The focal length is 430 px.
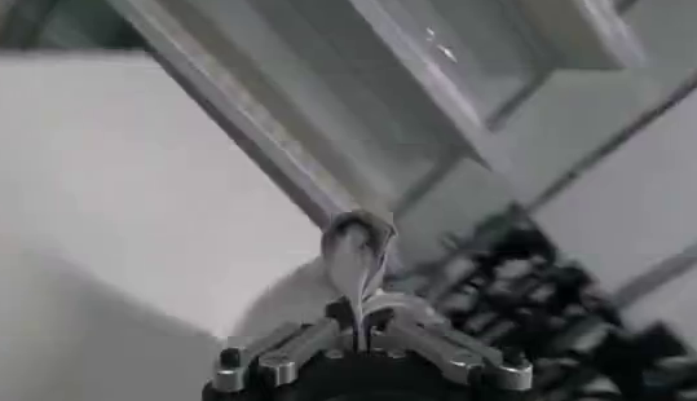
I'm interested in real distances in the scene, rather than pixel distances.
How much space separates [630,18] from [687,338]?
4.817 feet

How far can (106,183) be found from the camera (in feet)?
1.189

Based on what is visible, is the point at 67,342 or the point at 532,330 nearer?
the point at 67,342

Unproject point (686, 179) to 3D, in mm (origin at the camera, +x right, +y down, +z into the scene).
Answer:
(1297, -82, 1685)

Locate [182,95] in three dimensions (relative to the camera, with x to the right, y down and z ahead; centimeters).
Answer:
(-23.8, -15.1, 60.5)

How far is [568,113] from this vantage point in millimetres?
1551

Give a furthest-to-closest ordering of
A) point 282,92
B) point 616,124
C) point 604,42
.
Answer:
point 616,124 → point 282,92 → point 604,42

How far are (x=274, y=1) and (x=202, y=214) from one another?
3.163 ft

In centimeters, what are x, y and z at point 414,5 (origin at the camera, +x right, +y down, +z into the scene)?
(19.2, -57.1, 126.6)

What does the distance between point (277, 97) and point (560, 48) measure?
2.688 feet

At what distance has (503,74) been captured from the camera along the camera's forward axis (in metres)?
1.352

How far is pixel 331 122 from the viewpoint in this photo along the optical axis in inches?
52.92

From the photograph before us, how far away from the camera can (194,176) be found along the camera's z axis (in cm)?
48.4

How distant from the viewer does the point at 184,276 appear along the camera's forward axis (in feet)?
1.190

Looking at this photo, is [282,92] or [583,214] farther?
[583,214]

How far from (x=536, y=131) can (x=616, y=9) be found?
1.415 feet

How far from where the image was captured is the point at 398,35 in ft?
2.955

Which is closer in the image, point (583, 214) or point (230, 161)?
point (230, 161)

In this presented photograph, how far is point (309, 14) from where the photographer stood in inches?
48.41

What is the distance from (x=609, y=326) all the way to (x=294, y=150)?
1.199 metres

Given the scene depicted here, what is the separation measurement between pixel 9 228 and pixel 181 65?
72.7cm

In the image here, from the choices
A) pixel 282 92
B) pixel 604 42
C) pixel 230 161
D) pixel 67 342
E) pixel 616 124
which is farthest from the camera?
pixel 616 124

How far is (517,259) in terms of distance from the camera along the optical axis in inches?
48.41
